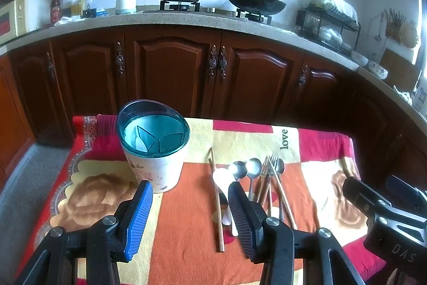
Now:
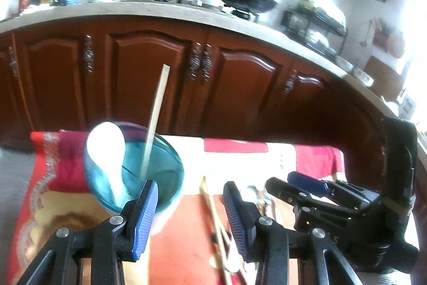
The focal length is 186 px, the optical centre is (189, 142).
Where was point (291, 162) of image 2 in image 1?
[295, 142]
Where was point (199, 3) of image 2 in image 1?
[212, 10]
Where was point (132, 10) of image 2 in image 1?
[154, 19]
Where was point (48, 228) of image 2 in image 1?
[80, 186]
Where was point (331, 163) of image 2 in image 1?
[338, 148]
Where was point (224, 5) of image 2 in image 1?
[237, 9]
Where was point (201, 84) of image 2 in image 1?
[220, 82]
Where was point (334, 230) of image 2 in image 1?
moved
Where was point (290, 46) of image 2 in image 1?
[300, 44]
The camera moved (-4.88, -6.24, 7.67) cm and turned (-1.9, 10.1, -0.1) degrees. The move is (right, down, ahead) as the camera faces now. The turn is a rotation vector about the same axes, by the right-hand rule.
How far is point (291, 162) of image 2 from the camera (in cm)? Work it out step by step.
Match in image 1: (295, 142)
Lens distortion: too large to triangulate
Depth ≈ 40.9 cm
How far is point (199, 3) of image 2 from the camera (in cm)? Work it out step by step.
Match in image 1: (212, 10)
Lens distortion: too large to triangulate
Depth ≈ 58.8 cm
